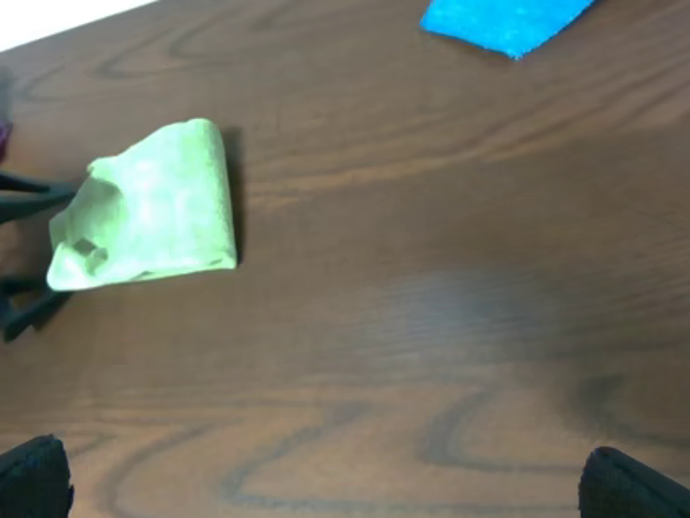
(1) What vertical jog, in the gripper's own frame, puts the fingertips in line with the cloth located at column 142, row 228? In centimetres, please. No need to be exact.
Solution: Go 6 cm down.
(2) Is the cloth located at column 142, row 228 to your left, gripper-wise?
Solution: Yes
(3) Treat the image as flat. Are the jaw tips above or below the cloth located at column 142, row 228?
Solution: The jaw tips appear below the cloth located at column 142, row 228 in the image.
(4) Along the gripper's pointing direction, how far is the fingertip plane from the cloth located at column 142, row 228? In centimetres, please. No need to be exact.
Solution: Around 34 cm forward.
